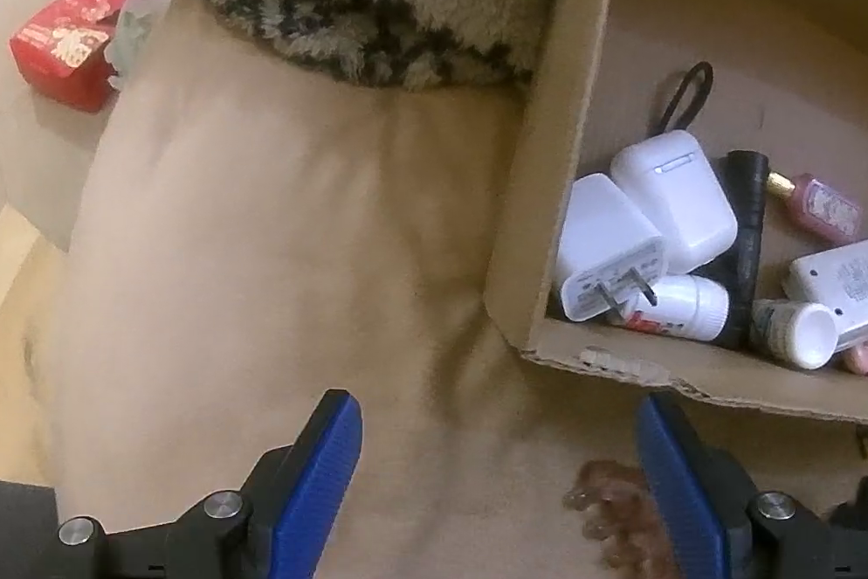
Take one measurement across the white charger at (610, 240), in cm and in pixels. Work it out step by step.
Physical size ≈ 4.7 cm
Opposite edges: (610, 179), (610, 308)
Size in the image = 308 − 179 = 129 px
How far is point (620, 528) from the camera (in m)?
0.189
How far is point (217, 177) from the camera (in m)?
0.202
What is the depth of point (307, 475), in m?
0.085
